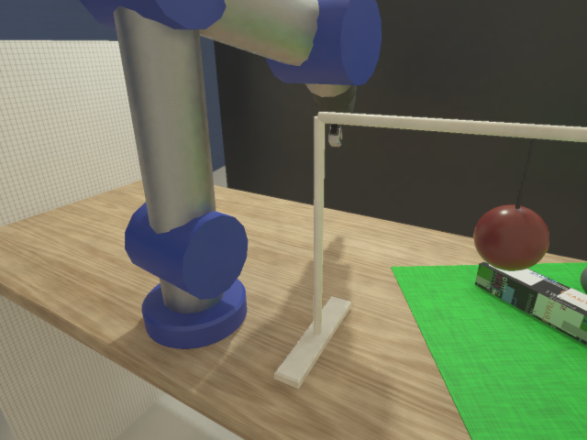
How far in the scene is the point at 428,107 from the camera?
989 millimetres

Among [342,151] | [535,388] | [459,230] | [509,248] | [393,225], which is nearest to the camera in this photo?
[509,248]

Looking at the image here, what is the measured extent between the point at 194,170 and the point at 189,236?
2.85 inches

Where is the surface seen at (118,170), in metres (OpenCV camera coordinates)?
(-0.473, -0.133, 1.033)

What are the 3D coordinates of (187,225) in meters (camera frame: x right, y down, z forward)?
(-0.119, 0.006, 0.430)

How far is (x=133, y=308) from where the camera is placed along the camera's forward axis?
0.55 metres

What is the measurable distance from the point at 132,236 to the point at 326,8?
1.151 feet

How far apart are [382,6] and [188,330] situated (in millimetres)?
907

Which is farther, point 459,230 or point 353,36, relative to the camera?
point 459,230

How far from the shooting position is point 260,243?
0.73 meters

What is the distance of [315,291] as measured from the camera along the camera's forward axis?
17.57 inches

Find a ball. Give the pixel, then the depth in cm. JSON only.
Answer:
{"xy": [511, 237], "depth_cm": 30.3}

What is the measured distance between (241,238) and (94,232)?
1.500ft

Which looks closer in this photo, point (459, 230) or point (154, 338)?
point (154, 338)

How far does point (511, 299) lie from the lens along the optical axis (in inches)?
21.10

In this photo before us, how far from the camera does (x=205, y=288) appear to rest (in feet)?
1.47

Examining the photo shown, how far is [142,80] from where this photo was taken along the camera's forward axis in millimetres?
371

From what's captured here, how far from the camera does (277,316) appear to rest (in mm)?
526
